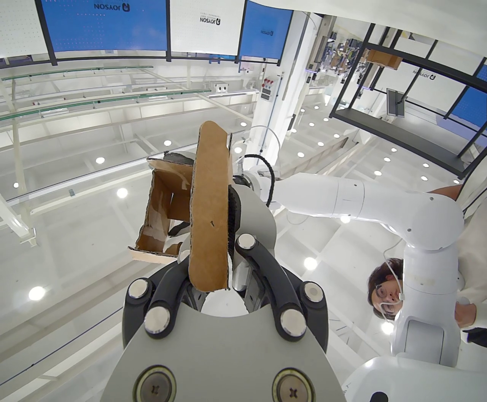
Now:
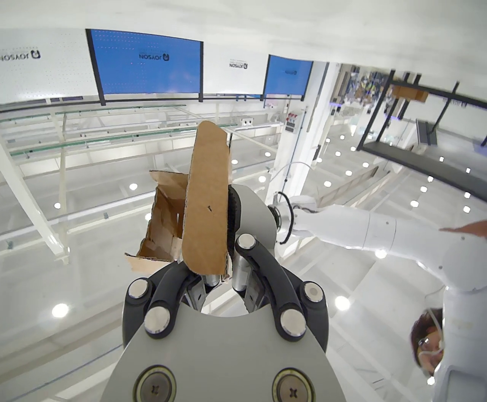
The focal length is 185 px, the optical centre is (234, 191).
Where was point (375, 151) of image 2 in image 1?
[347, 118]
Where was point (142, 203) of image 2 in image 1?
[112, 178]
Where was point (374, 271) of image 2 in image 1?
[339, 234]
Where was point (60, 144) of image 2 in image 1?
[10, 114]
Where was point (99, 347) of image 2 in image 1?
[83, 323]
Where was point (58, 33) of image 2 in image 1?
out of view
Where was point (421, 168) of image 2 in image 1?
[389, 135]
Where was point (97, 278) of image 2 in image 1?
[71, 257]
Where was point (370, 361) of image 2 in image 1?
[336, 311]
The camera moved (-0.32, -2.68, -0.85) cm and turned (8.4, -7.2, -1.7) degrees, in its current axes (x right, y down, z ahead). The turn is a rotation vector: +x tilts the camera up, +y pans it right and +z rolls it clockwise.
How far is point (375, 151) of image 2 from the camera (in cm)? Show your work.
In image 1: (347, 118)
Lens distortion: too large to triangulate
Depth ≈ 99.5 cm
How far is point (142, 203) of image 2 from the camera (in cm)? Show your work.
In image 1: (112, 178)
Lens distortion: small
Corrected for the turn = (112, 178) rotated by (-8.4, 7.2, 1.7) degrees = (143, 202)
Disparity in x = 143 − 142 = 1 px, too small to triangulate
Depth ≈ 390.3 cm
